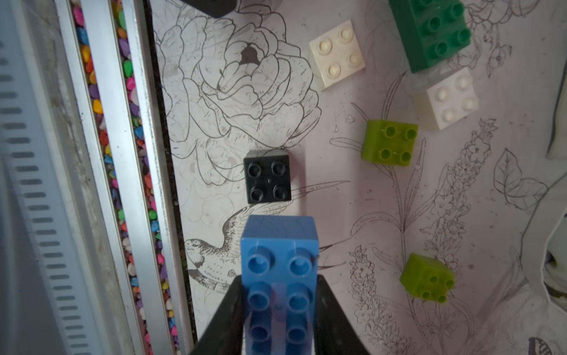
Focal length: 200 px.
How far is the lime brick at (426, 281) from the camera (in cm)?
18.1
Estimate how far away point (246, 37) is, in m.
0.154
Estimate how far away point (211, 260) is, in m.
0.195
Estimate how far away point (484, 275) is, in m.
0.206
